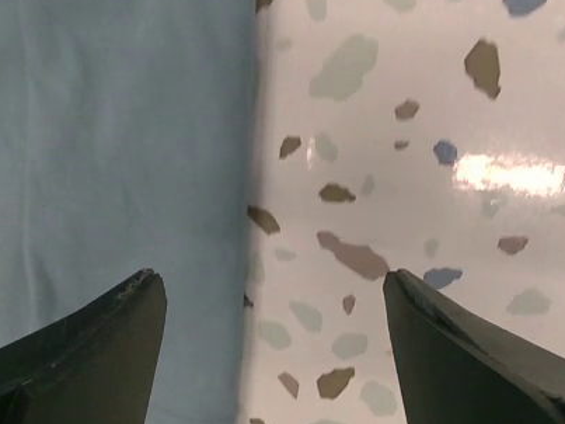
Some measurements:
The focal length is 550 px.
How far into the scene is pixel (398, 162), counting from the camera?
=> about 19.8 cm
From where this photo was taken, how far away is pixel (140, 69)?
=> about 20.3 cm
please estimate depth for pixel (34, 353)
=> about 8.6 cm
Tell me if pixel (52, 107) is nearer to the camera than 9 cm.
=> no
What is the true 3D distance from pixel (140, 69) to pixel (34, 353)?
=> about 14.0 cm
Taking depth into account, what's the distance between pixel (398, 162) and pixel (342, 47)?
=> about 4.5 cm
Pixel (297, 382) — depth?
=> about 23.8 cm
